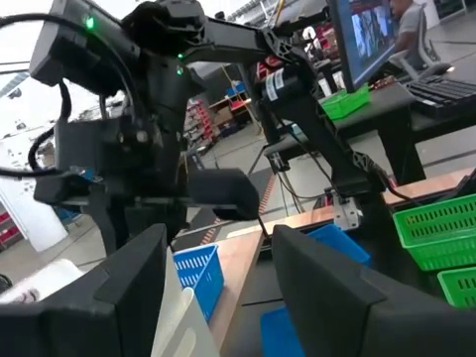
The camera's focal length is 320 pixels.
Q1. left or right to line up w/ the blue basket at x=191, y=266? Return JSON.
A1. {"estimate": "left"}

Q2. Along the approach direction, how far is the blue basket at x=191, y=266 past the fingertips (millimeters)? Return JSON.
A2. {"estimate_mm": 323}

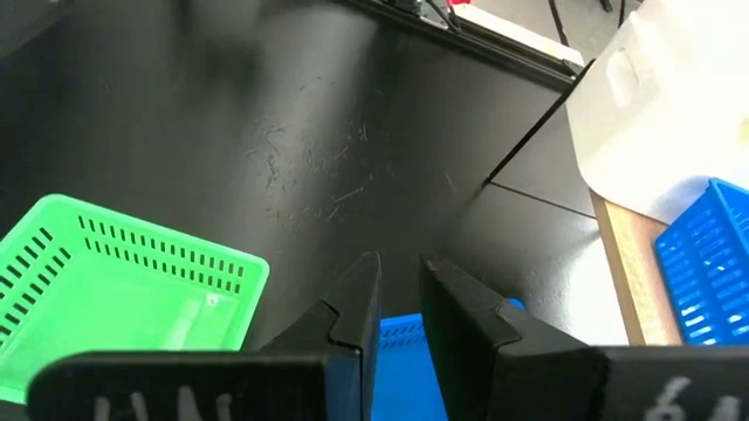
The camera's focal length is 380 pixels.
Q3. left or right to line up w/ the green basket at x=118, y=284? Return JSON.
A3. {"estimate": "left"}

Q4. Along the approach direction, how far is the blue basket at x=700, y=246 past the fingertips (millimeters)? Return JSON.
A4. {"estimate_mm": 116}

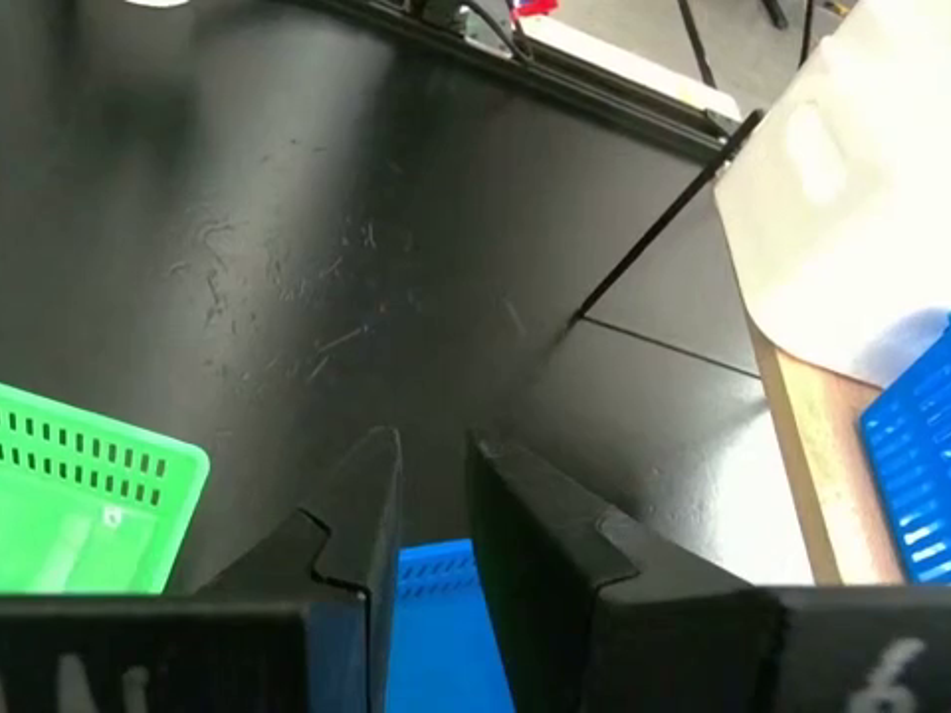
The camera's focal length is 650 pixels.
Q5. left or right to line up w/ the blue basket at x=942, y=438? Return JSON.
A5. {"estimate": "right"}

Q6. Along the approach direction, how far is the blue basket at x=942, y=438 past the fingertips (millimeters)? Return JSON.
A6. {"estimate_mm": 111}

